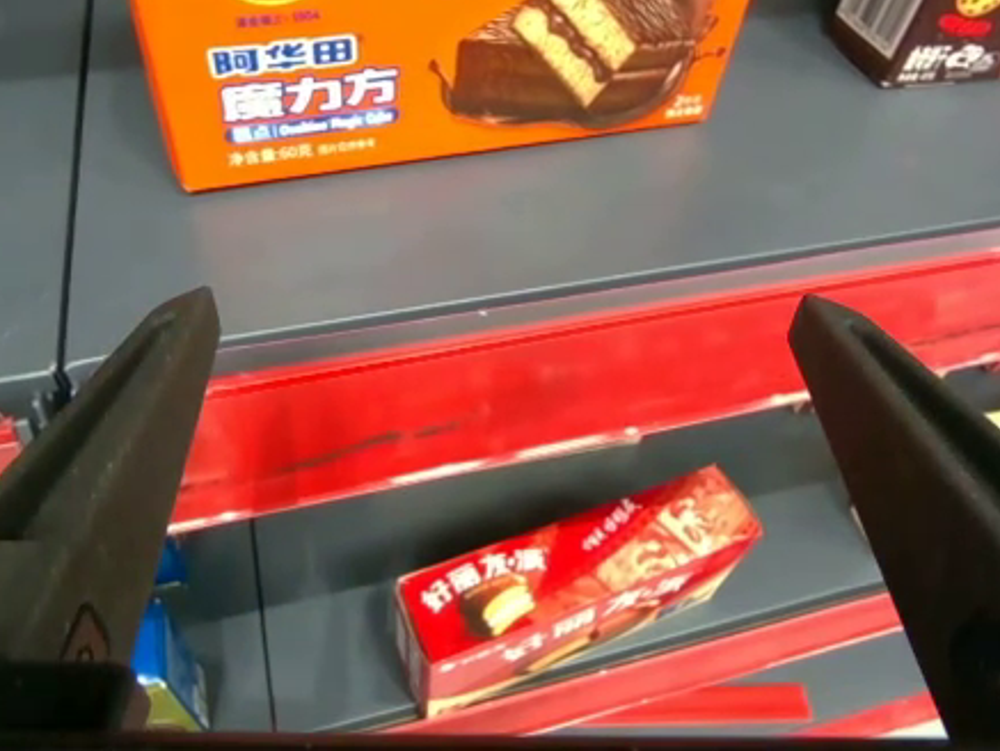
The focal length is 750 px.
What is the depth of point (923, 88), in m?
0.288
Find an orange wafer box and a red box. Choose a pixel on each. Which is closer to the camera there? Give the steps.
Orange wafer box: at (440, 42), depth ≈ 21.4 cm
Red box: at (586, 580), depth ≈ 47.1 cm
Comparison: 21.4 < 47.1
Closer: orange wafer box
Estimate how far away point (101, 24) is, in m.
0.284
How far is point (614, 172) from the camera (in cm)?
24.5
